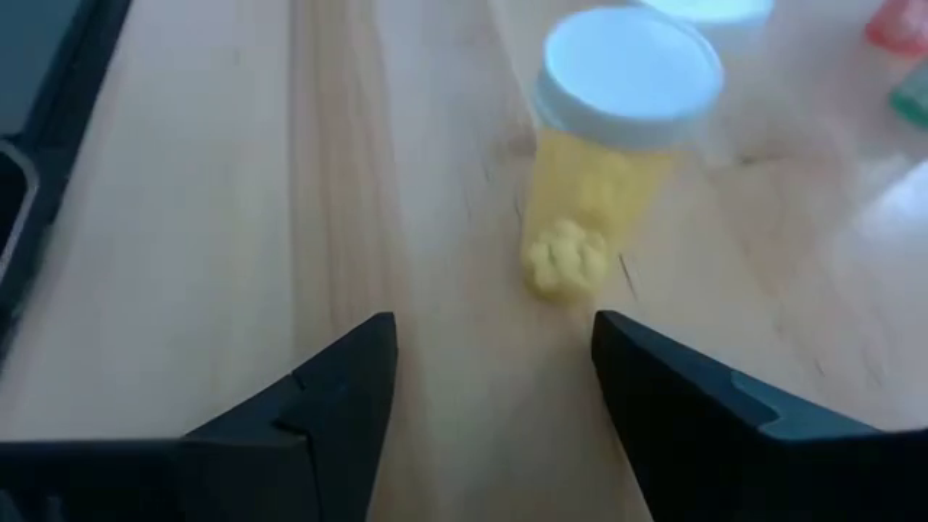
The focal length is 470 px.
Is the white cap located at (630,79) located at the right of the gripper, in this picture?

Yes.

